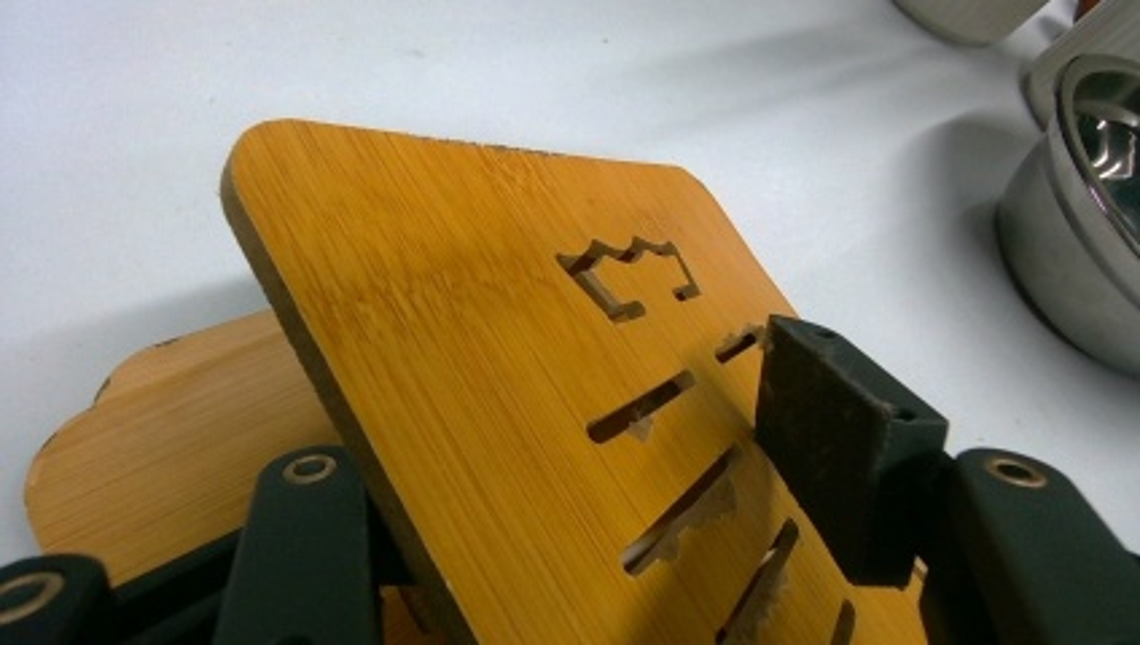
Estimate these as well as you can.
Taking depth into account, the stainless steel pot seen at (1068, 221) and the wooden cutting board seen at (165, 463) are twenty-five centimetres apart.
